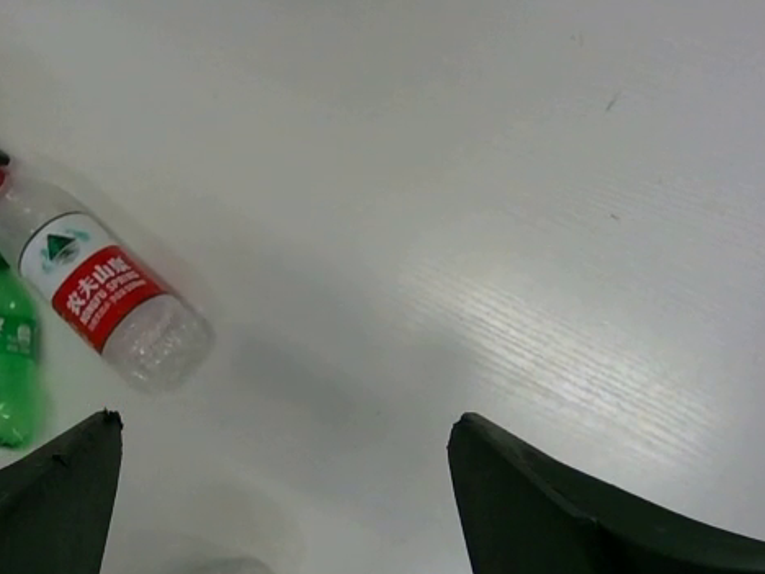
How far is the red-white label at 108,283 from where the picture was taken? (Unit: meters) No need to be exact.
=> Approximately 0.41 meters.
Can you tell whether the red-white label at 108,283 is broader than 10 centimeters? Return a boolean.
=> false
